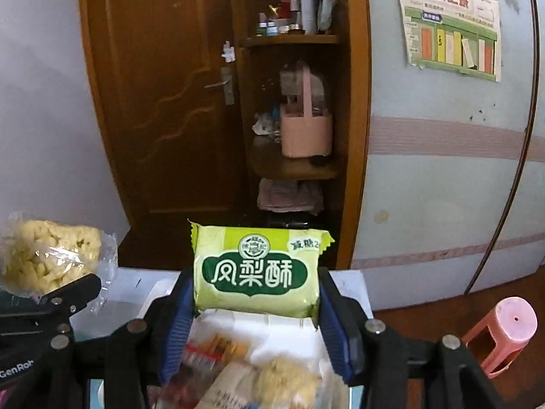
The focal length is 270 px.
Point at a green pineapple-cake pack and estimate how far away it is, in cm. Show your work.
Location: (256, 272)
Edges: (193, 267), (318, 274)
Apparent size = sqrt((318 - 193)^2 + (274 - 267)^2) = 125 px
Real size ≈ 5.0 cm
Depth = focal length * real size / apparent size = 270 * 5.0 / 125 = 10.8 cm
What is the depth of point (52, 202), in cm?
101.2
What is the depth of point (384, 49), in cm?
56.5
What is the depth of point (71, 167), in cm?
114.5
